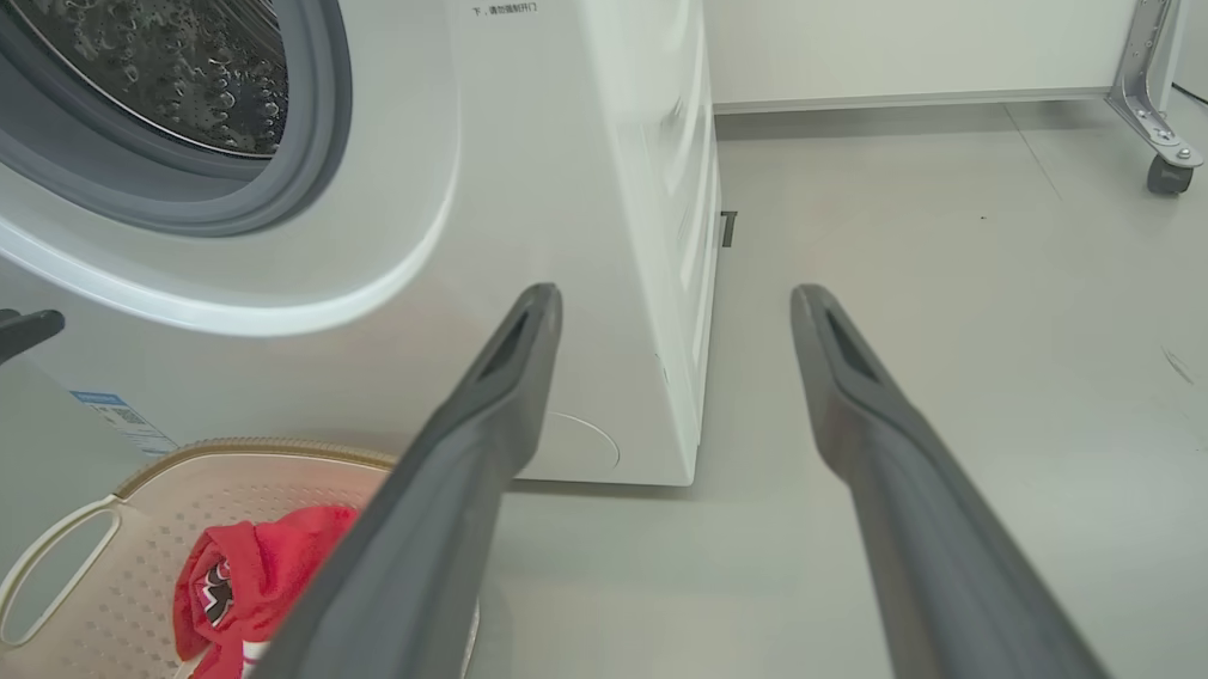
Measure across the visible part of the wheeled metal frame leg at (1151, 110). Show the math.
Real size: about 25.1 cm
Edges: (1135, 7), (1164, 192)
Apparent size = sqrt((1164 - 1135)^2 + (192 - 7)^2) = 187 px
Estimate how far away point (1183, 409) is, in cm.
52.6
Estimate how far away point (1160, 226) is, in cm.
71.0
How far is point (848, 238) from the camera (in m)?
0.786
